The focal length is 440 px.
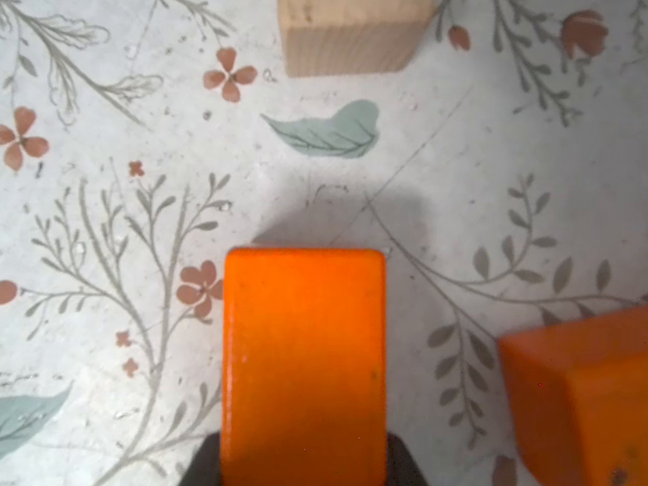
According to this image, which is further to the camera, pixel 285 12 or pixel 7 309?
pixel 7 309

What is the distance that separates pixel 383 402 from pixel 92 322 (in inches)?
2.82

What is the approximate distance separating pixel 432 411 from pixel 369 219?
1.77 inches

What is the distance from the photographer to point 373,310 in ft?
0.268

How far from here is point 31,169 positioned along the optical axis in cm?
10.6

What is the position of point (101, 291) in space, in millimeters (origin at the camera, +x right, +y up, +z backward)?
(-54, -11, -107)

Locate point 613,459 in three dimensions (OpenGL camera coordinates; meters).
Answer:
(0.050, -0.034, -0.080)

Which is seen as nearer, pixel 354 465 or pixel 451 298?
pixel 354 465

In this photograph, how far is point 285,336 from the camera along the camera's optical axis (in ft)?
0.266

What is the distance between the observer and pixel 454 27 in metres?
0.107

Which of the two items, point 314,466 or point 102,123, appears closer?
point 314,466

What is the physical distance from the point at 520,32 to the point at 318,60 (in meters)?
0.053

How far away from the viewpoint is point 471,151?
4.25 inches

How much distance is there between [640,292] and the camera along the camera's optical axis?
10.9cm

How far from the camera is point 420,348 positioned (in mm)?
108

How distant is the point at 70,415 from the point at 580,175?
0.134 m

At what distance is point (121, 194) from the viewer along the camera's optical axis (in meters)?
0.106

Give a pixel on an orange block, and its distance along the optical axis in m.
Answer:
(304,370), 0.081 m
